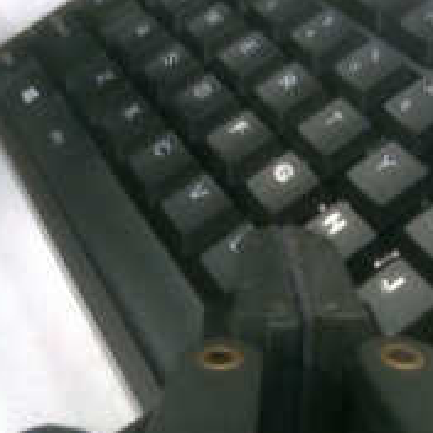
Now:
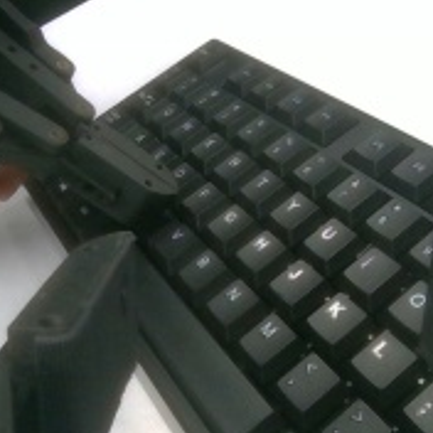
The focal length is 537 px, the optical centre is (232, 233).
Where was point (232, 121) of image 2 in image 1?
[283, 15]
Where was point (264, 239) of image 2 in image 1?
[339, 216]
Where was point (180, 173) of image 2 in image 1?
[203, 91]
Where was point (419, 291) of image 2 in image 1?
out of view
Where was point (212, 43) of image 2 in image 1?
out of view
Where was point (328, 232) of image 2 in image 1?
out of view
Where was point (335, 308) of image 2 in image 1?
out of view
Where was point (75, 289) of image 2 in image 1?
on the gripper
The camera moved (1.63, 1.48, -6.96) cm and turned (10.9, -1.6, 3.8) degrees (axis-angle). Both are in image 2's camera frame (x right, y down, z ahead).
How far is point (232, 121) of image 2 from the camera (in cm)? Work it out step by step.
Match in image 1: (283, 15)
Lens distortion: small
With the camera's turn undone = (283, 15) rotated by (-10.9, 1.6, -3.8) degrees = (284, 123)
Shift in x = 284 - 232 = 52 px
Pixels from centre = 284 - 232 = 52 px
Depth = (focal length × move right - pixels from centre × move ahead) / shift = (537 × 1.63 - 52 × (-6.96)) / 52 = (875.31 - (-361.92)) / 52 = 1237.23 / 52 = 23.8 cm
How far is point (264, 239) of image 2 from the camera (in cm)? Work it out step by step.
Match in image 1: (339, 216)
Lens distortion: small
With the camera's turn undone = (339, 216) rotated by (-10.9, 1.6, -3.8) degrees = (358, 311)
Shift in x = 358 - 264 = 94 px
Pixels from centre = 358 - 232 = 126 px
Depth = (focal length × move right - pixels from centre × move ahead) / shift = (537 × 1.63 - 126 × (-6.96)) / 94 = (875.31 - (-876.96)) / 94 = 1752.27 / 94 = 18.6 cm
